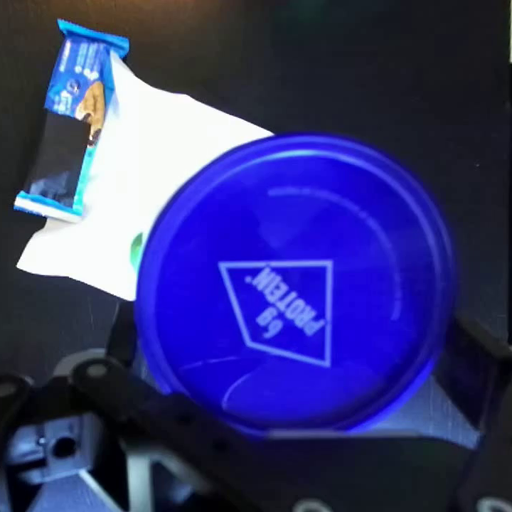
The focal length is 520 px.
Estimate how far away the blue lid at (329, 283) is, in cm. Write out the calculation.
True size ~ 8.8 cm
Edge pixels: (138, 283), (454, 283)
Size in the image = 454 - 138 = 316 px
Distance = focal length * true size / size in the image = 520 * 8.8 / 316 = 14.5 cm
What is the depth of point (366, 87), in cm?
40.6
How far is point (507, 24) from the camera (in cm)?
40.7
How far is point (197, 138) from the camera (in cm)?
39.4
